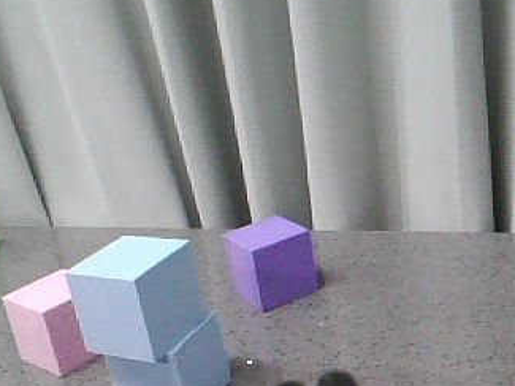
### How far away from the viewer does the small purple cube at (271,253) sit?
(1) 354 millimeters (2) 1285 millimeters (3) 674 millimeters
3

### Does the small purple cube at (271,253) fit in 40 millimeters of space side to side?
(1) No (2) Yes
1

